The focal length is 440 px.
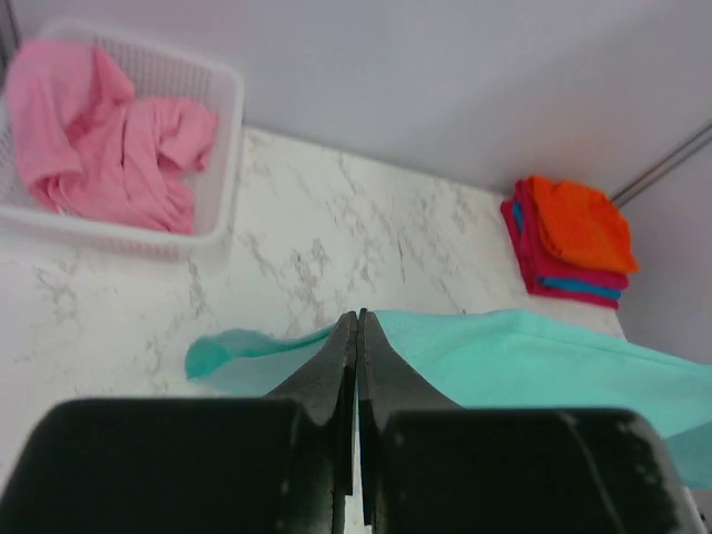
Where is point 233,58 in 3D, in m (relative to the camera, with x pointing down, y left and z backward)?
(-0.328, 0.202, -0.676)

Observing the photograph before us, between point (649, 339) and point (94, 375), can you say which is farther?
point (649, 339)

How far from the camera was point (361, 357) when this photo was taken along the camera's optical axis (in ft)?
0.34

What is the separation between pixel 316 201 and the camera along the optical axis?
0.75 m

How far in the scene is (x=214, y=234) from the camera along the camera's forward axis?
0.51 m

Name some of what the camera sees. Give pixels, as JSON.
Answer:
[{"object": "teal cloth", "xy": [534, 361]}]

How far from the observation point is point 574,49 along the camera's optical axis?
2.307ft

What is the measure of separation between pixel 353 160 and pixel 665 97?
590 mm

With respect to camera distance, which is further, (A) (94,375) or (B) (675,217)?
(B) (675,217)

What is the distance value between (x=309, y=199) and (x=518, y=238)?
1.423 feet

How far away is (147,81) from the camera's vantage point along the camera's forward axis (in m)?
0.67

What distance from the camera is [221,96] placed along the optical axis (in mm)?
681

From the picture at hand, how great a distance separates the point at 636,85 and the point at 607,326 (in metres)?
0.46

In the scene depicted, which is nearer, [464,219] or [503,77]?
[503,77]

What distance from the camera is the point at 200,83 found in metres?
0.69

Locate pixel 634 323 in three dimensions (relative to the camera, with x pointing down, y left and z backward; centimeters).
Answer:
(12.0, -60.0, -94.9)

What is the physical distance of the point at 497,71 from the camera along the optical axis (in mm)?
729

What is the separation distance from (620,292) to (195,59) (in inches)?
35.68
